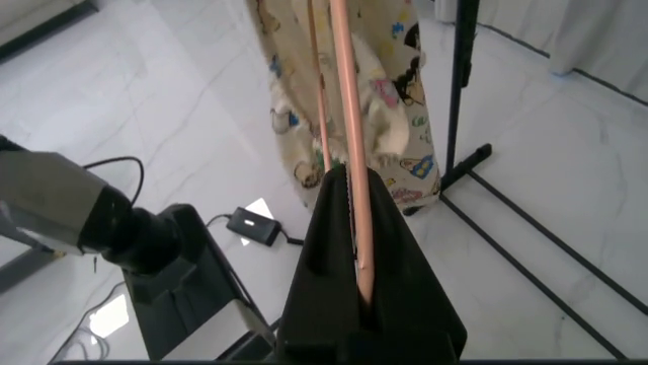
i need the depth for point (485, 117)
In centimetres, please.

128.3 cm

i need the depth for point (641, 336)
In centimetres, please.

82.5 cm

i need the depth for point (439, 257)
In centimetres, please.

106.2 cm

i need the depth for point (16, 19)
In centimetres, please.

247.2 cm

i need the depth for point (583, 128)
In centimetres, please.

114.7 cm

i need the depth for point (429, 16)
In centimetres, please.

165.3 cm

